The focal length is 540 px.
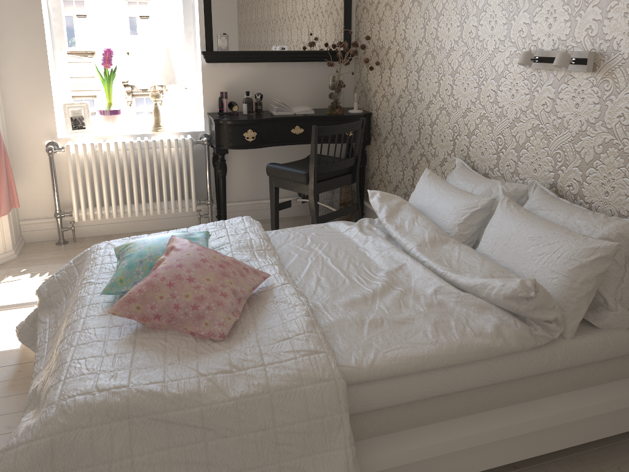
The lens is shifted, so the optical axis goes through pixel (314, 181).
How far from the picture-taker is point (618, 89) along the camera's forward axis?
71.8 inches

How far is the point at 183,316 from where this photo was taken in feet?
4.98

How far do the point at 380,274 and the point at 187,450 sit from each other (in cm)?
93

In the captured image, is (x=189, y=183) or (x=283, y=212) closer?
(x=189, y=183)

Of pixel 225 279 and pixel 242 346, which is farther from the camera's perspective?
pixel 225 279

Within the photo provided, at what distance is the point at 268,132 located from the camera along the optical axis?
3557 millimetres

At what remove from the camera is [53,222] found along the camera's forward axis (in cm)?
365

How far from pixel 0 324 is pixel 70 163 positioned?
118 centimetres

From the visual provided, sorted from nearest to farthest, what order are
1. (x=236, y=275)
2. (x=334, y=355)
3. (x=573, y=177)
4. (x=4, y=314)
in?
1. (x=334, y=355)
2. (x=236, y=275)
3. (x=573, y=177)
4. (x=4, y=314)

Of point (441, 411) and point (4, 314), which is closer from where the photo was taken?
point (441, 411)

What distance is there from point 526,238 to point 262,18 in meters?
2.56

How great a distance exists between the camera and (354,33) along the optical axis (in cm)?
399

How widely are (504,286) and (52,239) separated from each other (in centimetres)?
313

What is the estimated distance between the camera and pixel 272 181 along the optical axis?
330cm

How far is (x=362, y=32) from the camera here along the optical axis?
12.6 ft

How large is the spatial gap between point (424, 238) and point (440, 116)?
3.35 feet

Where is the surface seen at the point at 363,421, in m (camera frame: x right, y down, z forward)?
(0.13, 0.64, 1.44)

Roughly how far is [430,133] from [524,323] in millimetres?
1615

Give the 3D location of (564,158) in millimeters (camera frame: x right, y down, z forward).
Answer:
(961, -87, 2087)

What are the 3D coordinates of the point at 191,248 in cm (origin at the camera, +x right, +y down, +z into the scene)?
(-38, 21, 169)

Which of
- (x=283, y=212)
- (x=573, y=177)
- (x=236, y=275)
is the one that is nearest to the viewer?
(x=236, y=275)

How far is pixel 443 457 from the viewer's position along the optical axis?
1.50 metres

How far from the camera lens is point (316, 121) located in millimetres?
3656
